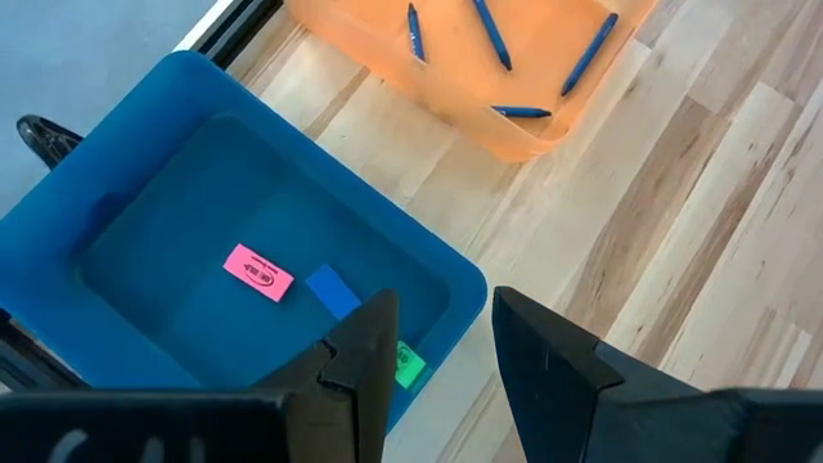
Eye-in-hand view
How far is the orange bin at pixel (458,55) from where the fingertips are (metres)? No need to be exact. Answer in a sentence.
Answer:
The orange bin at pixel (458,55) sits 0.29 metres from the gripper's fingertips.
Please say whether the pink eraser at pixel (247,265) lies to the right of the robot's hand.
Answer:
no
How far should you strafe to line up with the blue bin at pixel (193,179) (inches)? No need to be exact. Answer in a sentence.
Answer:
Relative to the jaws, the side-to-side position of the blue bin at pixel (193,179) is 7 inches to the left.
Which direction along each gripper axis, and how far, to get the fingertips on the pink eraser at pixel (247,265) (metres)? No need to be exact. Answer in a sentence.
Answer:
In the end effector's own frame, reaching the pink eraser at pixel (247,265) takes a move of 0.13 metres to the left, 0.07 metres down and 0.18 metres forward.
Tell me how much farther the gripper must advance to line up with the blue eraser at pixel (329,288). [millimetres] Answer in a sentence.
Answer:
Looking down the gripper's axis, the fingertips are behind the blue eraser at pixel (329,288) by 173 millimetres.
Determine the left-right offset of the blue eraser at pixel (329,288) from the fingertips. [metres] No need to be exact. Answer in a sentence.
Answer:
Relative to the jaws, the side-to-side position of the blue eraser at pixel (329,288) is 0.07 metres to the left.
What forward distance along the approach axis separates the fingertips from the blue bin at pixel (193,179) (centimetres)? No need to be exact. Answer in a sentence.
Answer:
The forward offset of the blue bin at pixel (193,179) from the gripper's fingertips along the gripper's axis is 22 centimetres.
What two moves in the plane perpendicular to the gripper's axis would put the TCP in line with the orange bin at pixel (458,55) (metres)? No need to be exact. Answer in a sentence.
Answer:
To center the orange bin at pixel (458,55) on the tool axis, the gripper moves 0.03 metres to the right and 0.08 metres up.
